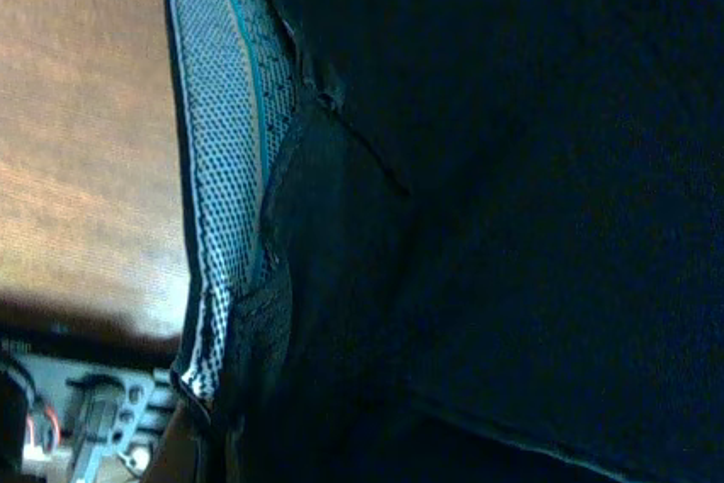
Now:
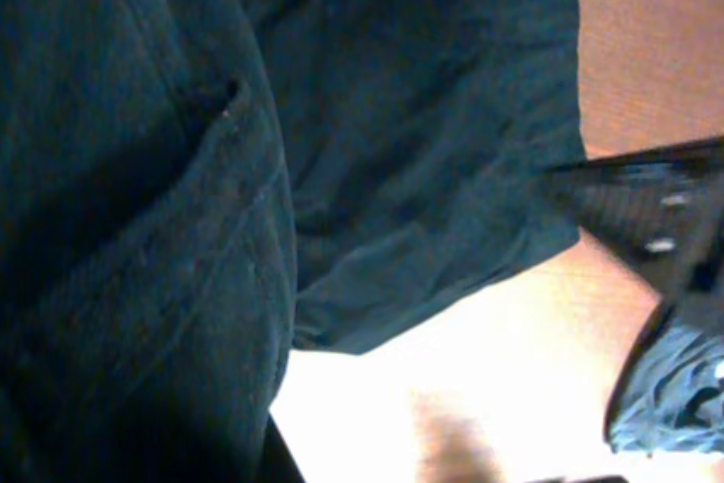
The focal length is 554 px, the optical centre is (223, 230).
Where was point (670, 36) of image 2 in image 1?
out of view
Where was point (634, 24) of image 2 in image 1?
out of view
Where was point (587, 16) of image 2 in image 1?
out of view
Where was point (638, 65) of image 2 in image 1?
out of view
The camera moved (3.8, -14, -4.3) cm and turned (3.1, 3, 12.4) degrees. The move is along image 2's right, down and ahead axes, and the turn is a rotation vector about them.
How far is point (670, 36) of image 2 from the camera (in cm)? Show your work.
Match in image 1: out of view, so can't triangulate
Depth ≈ 39.3 cm
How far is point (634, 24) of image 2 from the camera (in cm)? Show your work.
Match in image 1: out of view, so can't triangulate
Depth ≈ 37.7 cm
